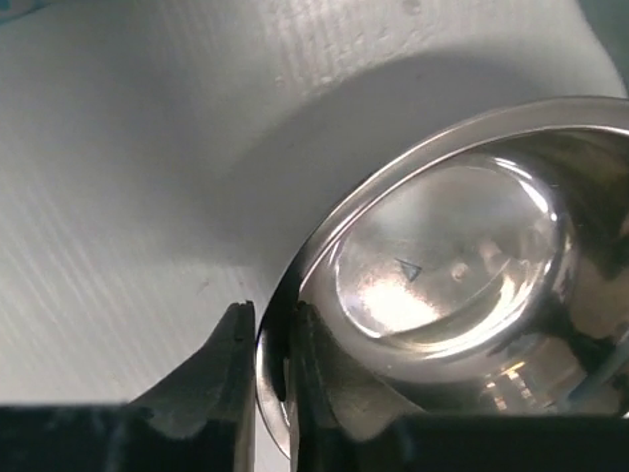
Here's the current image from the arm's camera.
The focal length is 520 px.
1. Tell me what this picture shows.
A dark two-fingered gripper is at the rim of a shiny metal bowl on a pale surface, seen from a camera near the gripper.
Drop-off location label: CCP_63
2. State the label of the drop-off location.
CCP_63
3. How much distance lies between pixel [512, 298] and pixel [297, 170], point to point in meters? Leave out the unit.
0.089
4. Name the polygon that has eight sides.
An octagon
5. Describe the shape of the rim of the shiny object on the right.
The rim is round and curved, with part of it cut off by the edge of the photo.
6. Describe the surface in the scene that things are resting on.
It is a plain, pale whitish-grey surface with shadows across it.
